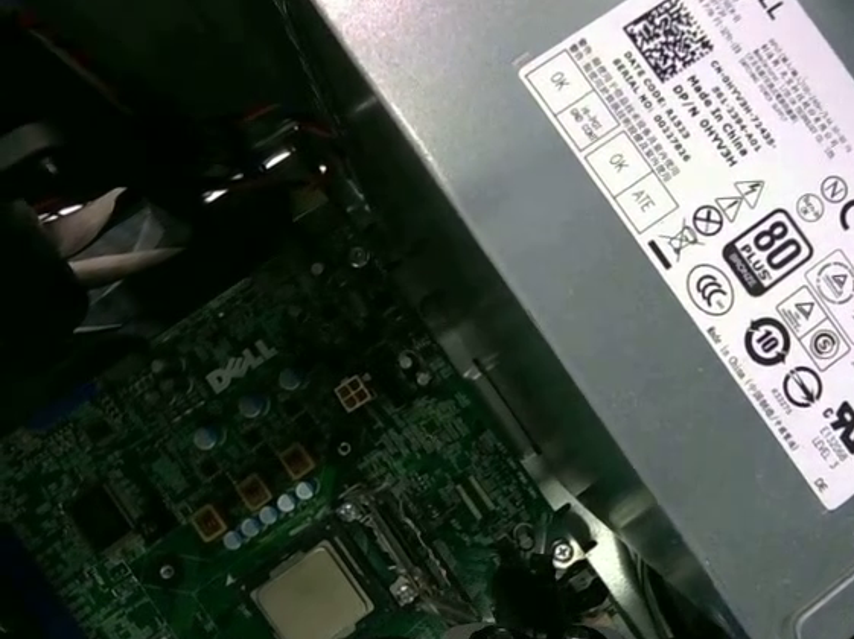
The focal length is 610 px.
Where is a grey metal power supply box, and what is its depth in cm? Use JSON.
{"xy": [681, 419], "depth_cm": 8.5}
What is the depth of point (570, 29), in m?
0.087
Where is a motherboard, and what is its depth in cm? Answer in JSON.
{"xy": [285, 487], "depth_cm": 21.5}
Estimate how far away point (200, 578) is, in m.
0.212
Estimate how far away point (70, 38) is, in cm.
10.9
